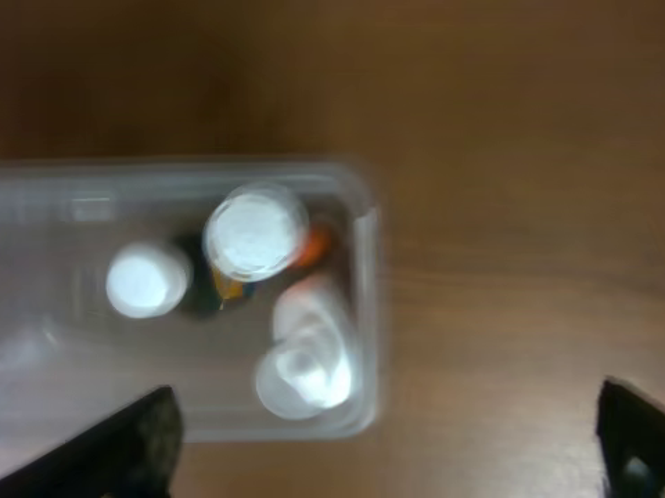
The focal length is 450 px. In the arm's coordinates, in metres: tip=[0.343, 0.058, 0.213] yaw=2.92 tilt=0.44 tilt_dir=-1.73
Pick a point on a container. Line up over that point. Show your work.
Container: pixel (45, 360)
Spot straight below the gripper: (381, 301)
Gap right in the picture ≈ -0.250 m
Gap up in the picture ≈ -0.048 m
Picture right, in the arm's axes = (cos(yaw), sin(yaw)) = (cos(2.92), sin(2.92)) = (-0.976, 0.220)
Picture up, in the arm's axes = (-sin(yaw), cos(yaw)) = (-0.220, -0.976)
Move = gap right * picture right + gap up * picture up = -0.250 * (-0.976, 0.220) + (-0.048) * (-0.220, -0.976) = (0.255, -0.008) m
Target = tip + move = (0.343, 0.058) + (0.255, -0.008) = (0.598, 0.050) m
Length of the move = sqrt(0.255^2 + (-0.008)^2) = 0.255 m
Lined up to begin with (within 0.02 m)? 0.255 >= 0.02, so no
